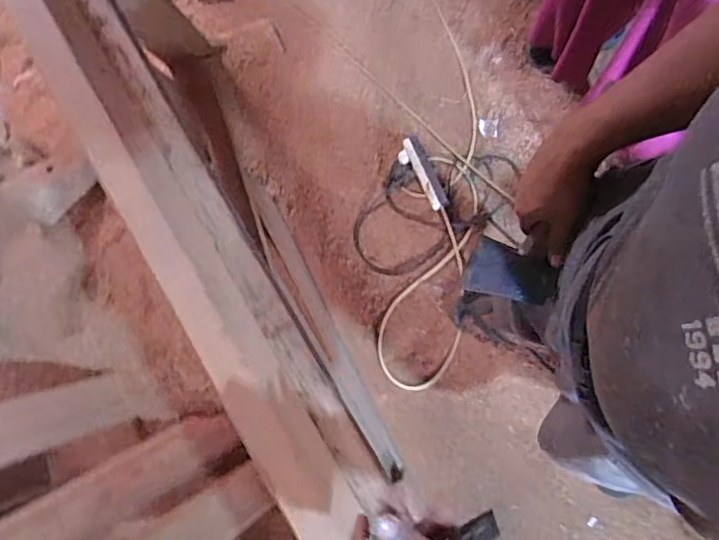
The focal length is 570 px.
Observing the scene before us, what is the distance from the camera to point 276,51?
5.071 ft

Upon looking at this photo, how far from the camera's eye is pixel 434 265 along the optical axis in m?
1.434

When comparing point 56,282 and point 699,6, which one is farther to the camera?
point 56,282

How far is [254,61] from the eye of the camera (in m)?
1.520

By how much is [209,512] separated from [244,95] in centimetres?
100.2

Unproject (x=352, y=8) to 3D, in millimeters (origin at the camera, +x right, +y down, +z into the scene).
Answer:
(-17, -719, 1579)

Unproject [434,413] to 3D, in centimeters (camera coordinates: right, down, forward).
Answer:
(17.9, 34.3, 133.8)

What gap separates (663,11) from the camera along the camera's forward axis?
2.693ft

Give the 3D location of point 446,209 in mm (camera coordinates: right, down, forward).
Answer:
(221, -154, 1434)

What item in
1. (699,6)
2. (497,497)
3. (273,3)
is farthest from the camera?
(273,3)

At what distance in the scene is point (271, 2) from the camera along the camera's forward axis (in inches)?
61.89

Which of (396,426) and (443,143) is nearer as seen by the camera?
(396,426)

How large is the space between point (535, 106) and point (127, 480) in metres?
1.258

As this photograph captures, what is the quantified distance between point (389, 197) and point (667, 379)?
3.935 ft

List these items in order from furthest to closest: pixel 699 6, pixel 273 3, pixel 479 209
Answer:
1. pixel 273 3
2. pixel 479 209
3. pixel 699 6

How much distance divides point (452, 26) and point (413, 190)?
471mm

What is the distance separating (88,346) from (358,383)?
1.961 feet

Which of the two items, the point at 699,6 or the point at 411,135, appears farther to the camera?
the point at 411,135

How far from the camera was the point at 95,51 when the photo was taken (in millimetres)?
720

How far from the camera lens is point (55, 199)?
52.15 inches

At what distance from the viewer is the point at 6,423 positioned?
0.999 m

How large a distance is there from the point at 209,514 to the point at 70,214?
73.5 centimetres

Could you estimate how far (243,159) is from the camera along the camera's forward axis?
1437mm
